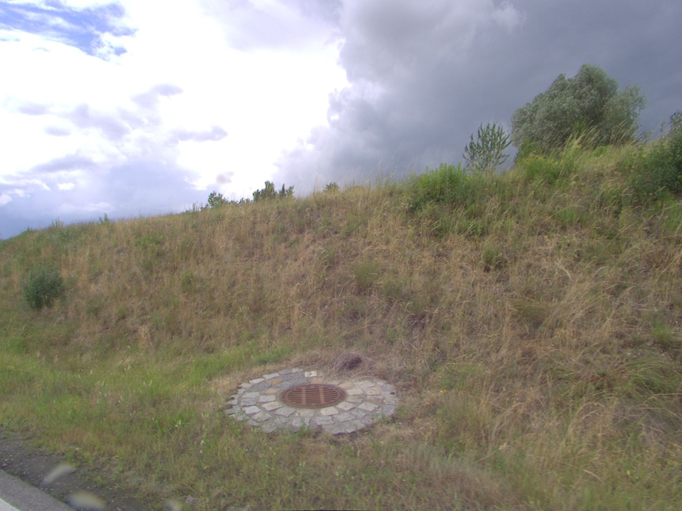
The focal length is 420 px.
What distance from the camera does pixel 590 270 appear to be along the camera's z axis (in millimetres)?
6271

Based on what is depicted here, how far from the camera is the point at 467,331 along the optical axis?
6.00 metres

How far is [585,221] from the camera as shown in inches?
286

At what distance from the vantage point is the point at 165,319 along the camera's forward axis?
27.8 ft

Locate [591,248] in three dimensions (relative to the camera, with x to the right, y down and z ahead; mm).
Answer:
(3903, -102, 6675)

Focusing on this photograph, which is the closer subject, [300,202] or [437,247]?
[437,247]

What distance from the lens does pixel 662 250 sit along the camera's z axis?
604 centimetres

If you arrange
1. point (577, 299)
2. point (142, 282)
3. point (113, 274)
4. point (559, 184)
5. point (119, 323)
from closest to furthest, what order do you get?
point (577, 299) → point (559, 184) → point (119, 323) → point (142, 282) → point (113, 274)

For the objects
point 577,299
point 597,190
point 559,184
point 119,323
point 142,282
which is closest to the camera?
point 577,299

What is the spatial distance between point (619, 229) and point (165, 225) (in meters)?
13.2

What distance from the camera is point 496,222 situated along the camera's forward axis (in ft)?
26.2

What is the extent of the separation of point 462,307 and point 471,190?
3480 millimetres

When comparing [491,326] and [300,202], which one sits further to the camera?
[300,202]

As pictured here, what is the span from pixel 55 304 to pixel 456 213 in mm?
11012

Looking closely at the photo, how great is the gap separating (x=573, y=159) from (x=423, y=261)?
3.99m

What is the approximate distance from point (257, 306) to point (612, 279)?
19.5ft

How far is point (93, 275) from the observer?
12.7m

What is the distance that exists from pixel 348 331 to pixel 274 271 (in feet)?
10.3

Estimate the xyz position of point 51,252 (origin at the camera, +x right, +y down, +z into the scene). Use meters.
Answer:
(-11.78, -0.13, 16.62)

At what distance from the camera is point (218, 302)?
28.4 ft

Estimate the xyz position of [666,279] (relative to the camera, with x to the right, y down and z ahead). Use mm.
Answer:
(4390, 316, 5809)

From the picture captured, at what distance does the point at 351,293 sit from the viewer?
7654mm
